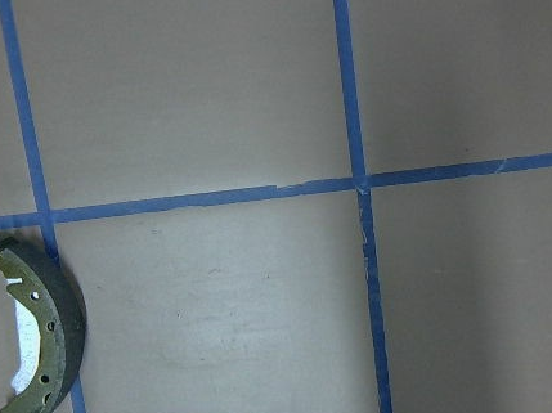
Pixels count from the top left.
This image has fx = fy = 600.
The depth of the surface at 242,279 is 18.0 inches.
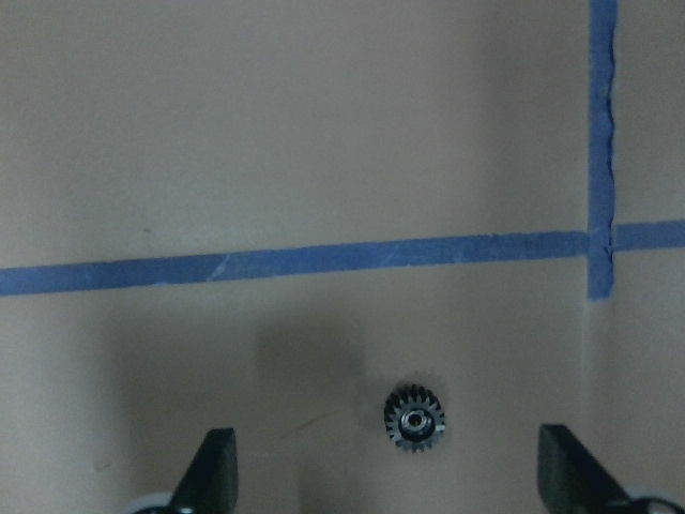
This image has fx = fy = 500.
The depth of the surface at 533,142 is 6.9 inches.
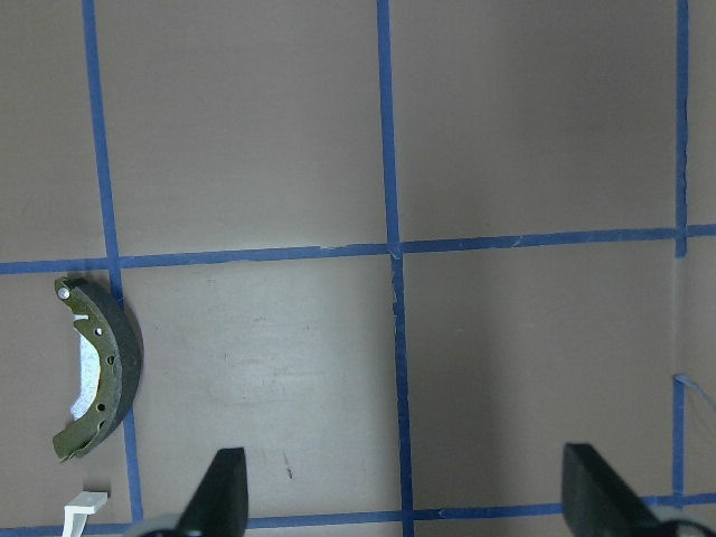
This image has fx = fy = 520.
The depth of the surface at 345,273 is 17.4 inches.
